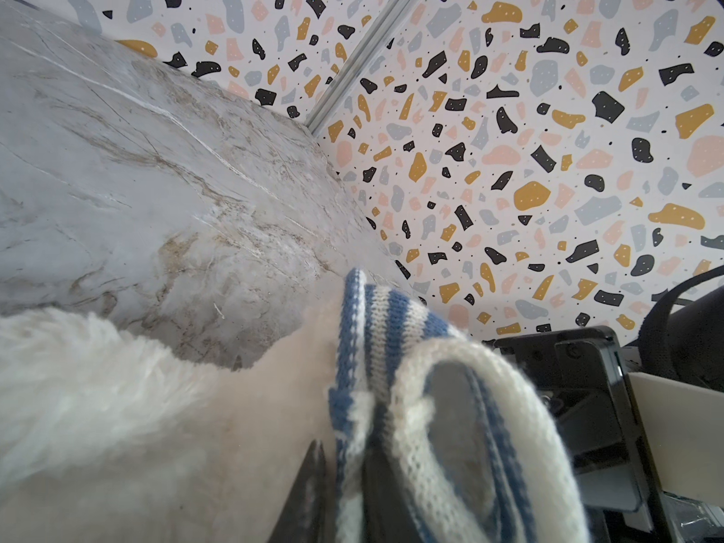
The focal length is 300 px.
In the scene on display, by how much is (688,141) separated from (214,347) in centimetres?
83.0

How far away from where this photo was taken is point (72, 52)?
0.344m

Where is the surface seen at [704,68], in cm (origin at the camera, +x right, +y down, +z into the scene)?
(58.0, -32.2, 57.6)

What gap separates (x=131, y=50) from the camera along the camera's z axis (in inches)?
16.81

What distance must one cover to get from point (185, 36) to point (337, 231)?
38.7cm

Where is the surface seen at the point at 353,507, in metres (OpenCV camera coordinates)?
(-0.002, 0.053, 0.071)

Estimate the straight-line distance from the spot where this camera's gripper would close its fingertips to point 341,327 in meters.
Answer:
0.039

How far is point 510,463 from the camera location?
80mm

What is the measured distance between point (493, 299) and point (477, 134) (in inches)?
13.84

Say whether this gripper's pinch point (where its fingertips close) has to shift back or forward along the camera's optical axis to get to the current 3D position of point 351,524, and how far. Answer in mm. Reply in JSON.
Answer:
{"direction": "back", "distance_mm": 23}

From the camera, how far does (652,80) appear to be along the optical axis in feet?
1.973

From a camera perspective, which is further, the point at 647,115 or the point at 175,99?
the point at 647,115

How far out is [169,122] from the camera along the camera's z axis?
402mm

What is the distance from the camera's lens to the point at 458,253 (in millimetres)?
753

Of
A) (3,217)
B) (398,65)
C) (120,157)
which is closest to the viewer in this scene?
(3,217)

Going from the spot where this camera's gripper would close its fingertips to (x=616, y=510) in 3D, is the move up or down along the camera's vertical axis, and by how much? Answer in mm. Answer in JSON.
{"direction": "down", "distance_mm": 44}

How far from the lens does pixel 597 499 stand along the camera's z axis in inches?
5.31

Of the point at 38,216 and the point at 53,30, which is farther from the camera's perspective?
the point at 53,30

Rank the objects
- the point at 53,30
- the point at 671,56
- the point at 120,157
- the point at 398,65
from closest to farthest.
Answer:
the point at 120,157
the point at 53,30
the point at 671,56
the point at 398,65

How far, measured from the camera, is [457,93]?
716 mm

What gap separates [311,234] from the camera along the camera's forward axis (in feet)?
1.680

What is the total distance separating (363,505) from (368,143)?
814 mm

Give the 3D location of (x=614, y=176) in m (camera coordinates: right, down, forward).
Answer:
(0.486, -0.170, 0.633)

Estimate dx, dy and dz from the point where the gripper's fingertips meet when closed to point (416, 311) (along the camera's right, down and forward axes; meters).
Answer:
(0.024, -0.043, 0.009)

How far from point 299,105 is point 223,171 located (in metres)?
0.429

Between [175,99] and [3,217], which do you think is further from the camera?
[175,99]

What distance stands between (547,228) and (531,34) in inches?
14.33
